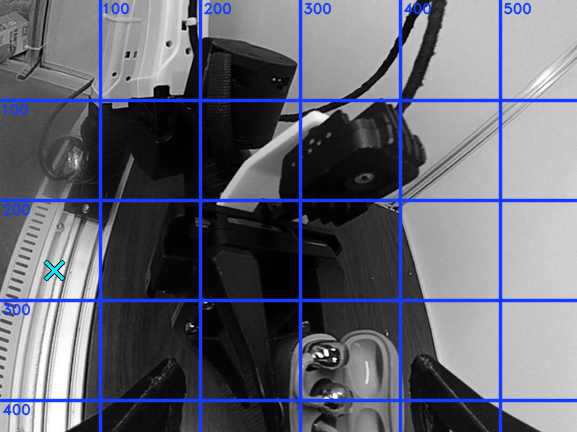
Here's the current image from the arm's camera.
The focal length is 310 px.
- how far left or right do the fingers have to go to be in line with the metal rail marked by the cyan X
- left 305 millimeters
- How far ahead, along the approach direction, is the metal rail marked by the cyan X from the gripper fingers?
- 184 millimeters
